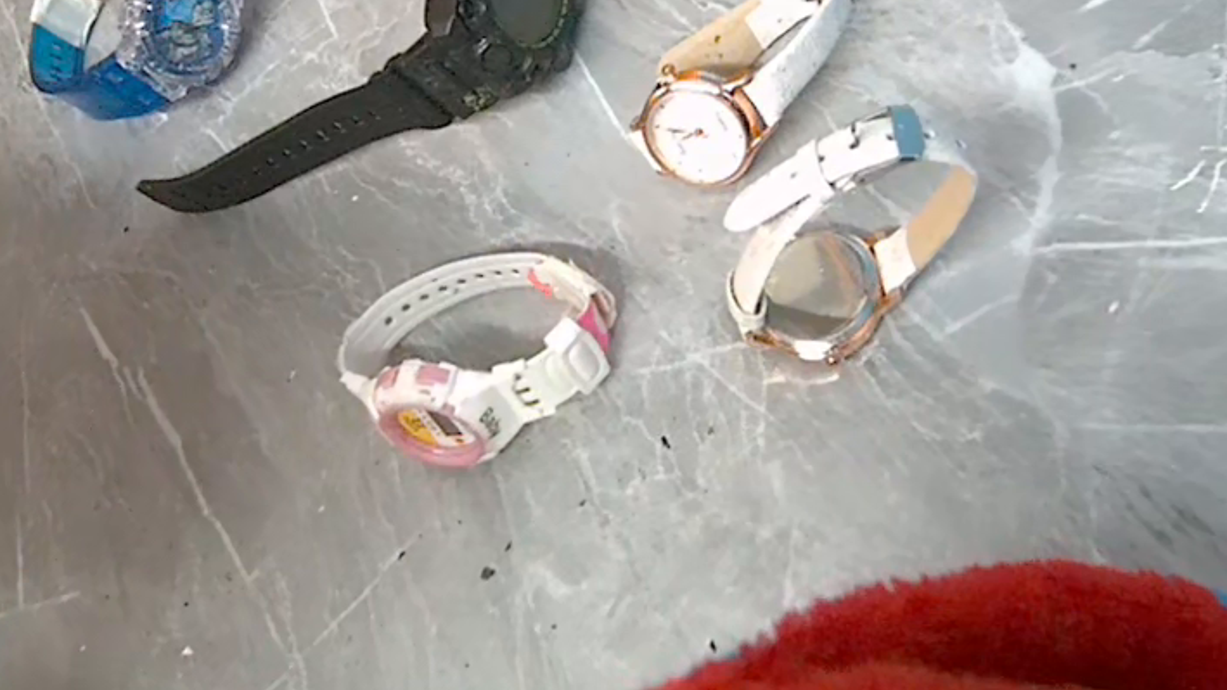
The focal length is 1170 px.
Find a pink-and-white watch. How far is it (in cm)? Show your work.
Location: (442, 407)
Edge pixels: (374, 420), (586, 274)
Size in pixels = sqrt((586 - 374)^2 + (420 - 274)^2) = 257 px
Physical size ≈ 6.0 cm
Depth = focal length * physical size / size in pixels = 1170 * 6.0 / 257 = 27.3 cm
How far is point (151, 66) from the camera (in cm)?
38.0
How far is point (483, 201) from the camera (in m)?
0.33
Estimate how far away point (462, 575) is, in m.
0.28
